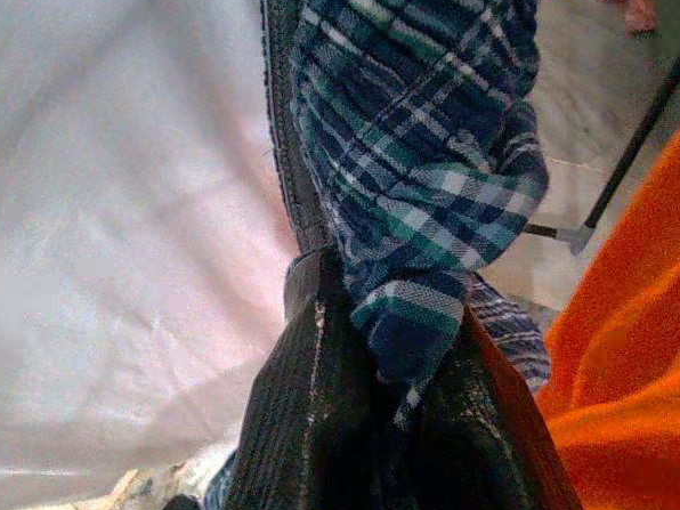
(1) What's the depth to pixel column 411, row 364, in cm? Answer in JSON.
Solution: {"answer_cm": 6}
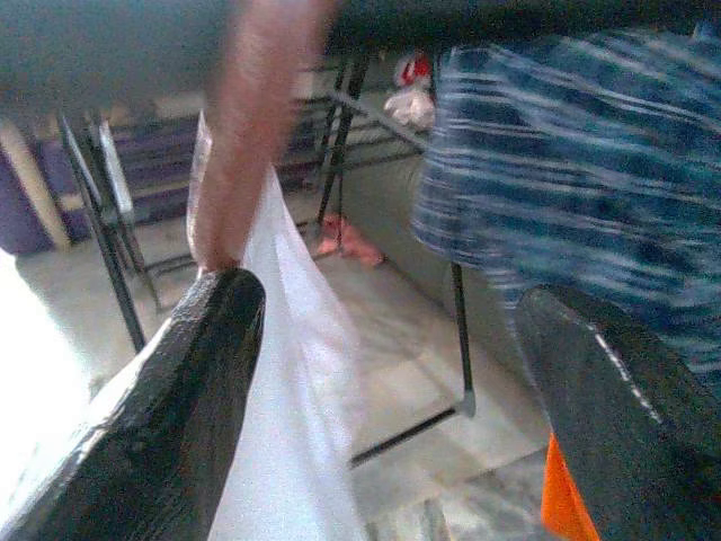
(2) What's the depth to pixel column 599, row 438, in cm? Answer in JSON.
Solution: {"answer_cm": 7}
